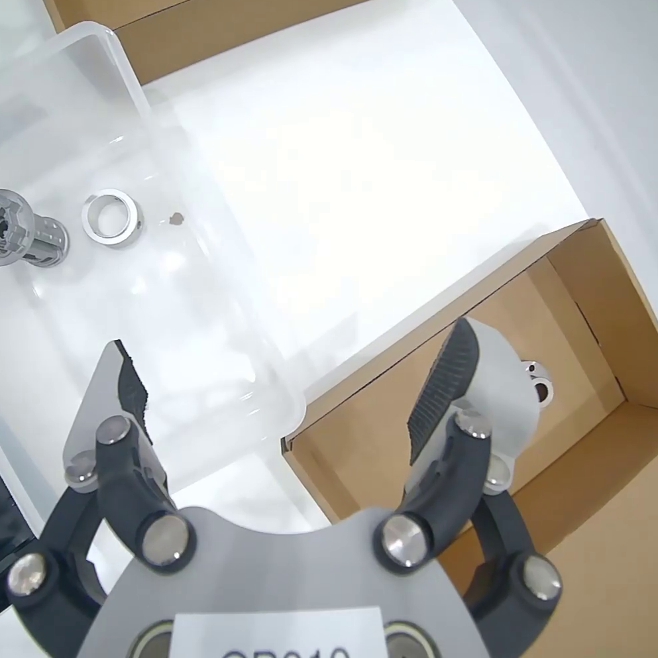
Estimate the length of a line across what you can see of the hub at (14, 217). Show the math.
Real size ≈ 5.2 cm
Edges: (14, 262), (15, 193)
Apparent size = √((15 − 14)² + (262 − 193)²) = 69 px
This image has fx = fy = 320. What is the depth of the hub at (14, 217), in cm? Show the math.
Distance from the camera = focal length × real size ÷ apparent size = 320 × 5.2 ÷ 69 = 24.1 cm
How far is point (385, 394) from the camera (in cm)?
29.1
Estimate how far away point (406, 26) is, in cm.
31.5
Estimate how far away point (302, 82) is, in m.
0.305
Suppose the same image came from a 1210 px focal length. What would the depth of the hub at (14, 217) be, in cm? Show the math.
Distance from the camera = focal length × real size ÷ apparent size = 1210 × 5.2 ÷ 69 = 91.2 cm
